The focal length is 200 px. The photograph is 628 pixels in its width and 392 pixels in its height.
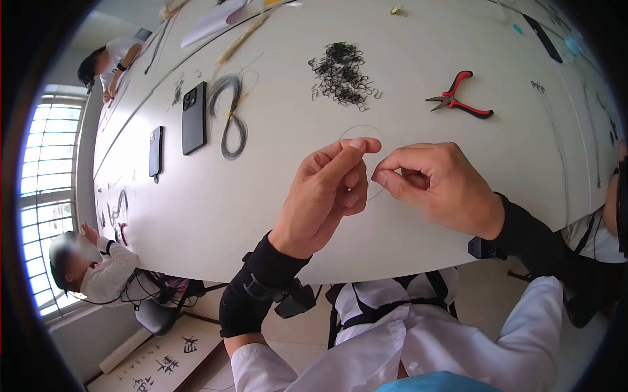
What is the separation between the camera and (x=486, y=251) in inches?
7.76

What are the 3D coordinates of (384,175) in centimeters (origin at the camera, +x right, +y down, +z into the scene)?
(5.6, -3.1, 19.1)

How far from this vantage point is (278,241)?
19.5cm

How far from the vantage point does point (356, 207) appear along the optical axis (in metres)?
0.216

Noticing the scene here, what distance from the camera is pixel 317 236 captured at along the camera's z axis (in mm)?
206

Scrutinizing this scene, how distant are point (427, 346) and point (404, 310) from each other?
0.137m

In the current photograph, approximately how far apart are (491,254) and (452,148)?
161 mm

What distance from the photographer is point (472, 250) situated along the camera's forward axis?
22.0 cm

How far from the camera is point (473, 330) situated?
20.7 cm

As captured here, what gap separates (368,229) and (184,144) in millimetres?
409

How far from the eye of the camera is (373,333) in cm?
28.3

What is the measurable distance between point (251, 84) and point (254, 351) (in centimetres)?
79.7

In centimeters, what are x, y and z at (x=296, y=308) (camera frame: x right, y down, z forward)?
(-3.9, 12.6, 22.5)

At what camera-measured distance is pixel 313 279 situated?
0.313 meters

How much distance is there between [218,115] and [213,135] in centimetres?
4.2

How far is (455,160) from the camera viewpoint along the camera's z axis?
5.49 inches

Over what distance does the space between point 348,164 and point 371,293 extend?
0.364 metres

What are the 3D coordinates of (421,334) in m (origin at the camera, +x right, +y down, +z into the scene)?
(0.143, 0.196, 0.235)
